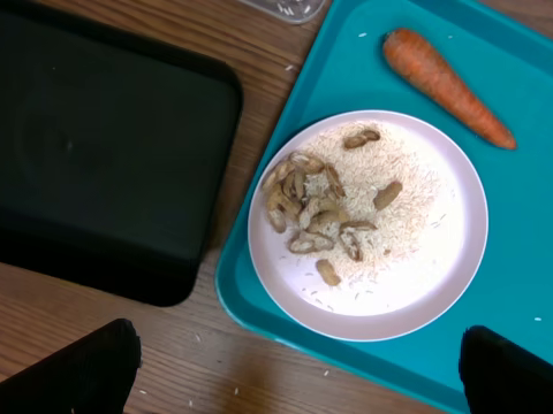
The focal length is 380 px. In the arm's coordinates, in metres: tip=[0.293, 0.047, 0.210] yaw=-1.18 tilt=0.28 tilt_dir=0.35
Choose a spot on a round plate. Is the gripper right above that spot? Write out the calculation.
Round plate: at (285, 269)
Spot straight below the gripper: (296, 206)
Offset right in the picture ~ -0.009 m
Offset up in the picture ~ -0.057 m
Picture right, in the arm's axes = (cos(yaw), sin(yaw)) = (cos(-1.18), sin(-1.18)) = (0.381, -0.925)
Picture up, in the arm's axes = (-sin(yaw), cos(yaw)) = (0.925, 0.381)
Move = offset right * picture right + offset up * picture up = -0.009 * (0.381, -0.925) + (-0.057) * (0.925, 0.381) = (-0.056, -0.013) m
Target = tip + move = (0.293, 0.047) + (-0.056, -0.013) = (0.237, 0.034) m
Length of the move = sqrt((-0.056)**2 + (-0.013)**2) = 0.057 m
Lined up (within 0.02 m)? 0.057 >= 0.02, so no
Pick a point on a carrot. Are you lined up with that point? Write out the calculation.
Carrot: at (416, 61)
Spot straight below the gripper: (296, 206)
Offset right in the picture ~ 0.082 m
Offset up in the picture ~ 0.106 m
Picture right, in the arm's axes = (cos(yaw), sin(yaw)) = (cos(-1.18), sin(-1.18)) = (0.381, -0.925)
Picture up, in the arm's axes = (-sin(yaw), cos(yaw)) = (0.925, 0.381)
Move = offset right * picture right + offset up * picture up = 0.082 * (0.381, -0.925) + 0.106 * (0.925, 0.381) = (0.129, -0.035) m
Target = tip + move = (0.293, 0.047) + (0.129, -0.035) = (0.422, 0.012) m
Length of the move = sqrt(0.129**2 + (-0.035)**2) = 0.134 m
Lined up (within 0.02 m)? 0.134 >= 0.02, so no
